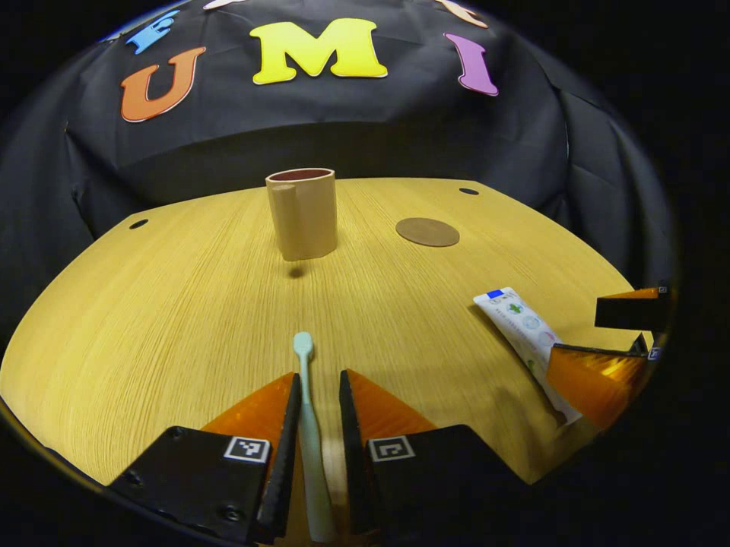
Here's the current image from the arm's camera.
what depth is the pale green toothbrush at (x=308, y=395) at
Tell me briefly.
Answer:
Roughly 0.121 m.
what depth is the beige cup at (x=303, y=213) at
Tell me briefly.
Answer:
Roughly 0.210 m.
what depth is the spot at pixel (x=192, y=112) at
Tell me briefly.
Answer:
Roughly 0.318 m.
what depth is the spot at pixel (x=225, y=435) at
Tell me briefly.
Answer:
Roughly 0.057 m.
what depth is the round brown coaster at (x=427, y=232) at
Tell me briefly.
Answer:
Roughly 0.304 m.
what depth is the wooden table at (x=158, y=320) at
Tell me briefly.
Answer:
Roughly 0.152 m.
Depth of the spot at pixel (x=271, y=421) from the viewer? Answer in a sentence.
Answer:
The depth is 0.079 m.
